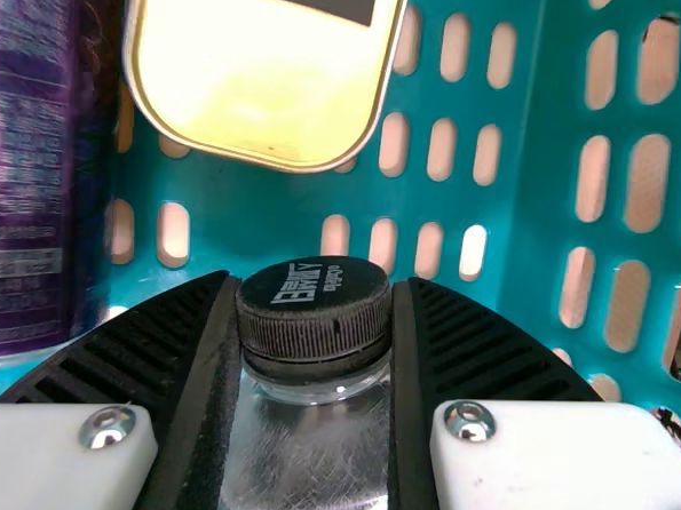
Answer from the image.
### i need the depth for the coffee bottle @ column 314, row 315
A) 10.2cm
B) 5.5cm
A

### Estimate depth: pixel column 81, row 399.
A) 7.8cm
B) 1.7cm
C) 16.6cm
D) 3.7cm
A

### I'd like the distance from the camera to pixel column 151, row 184.
A) 63.3cm
B) 14.6cm
C) 30.4cm
B

### How far from the camera would you say pixel column 525, row 53 is?
A) 16.6cm
B) 2.2cm
C) 8.5cm
D) 4.3cm
A

### farther from camera: pixel column 357, row 197 than pixel column 218, row 136?
A) No
B) Yes
B

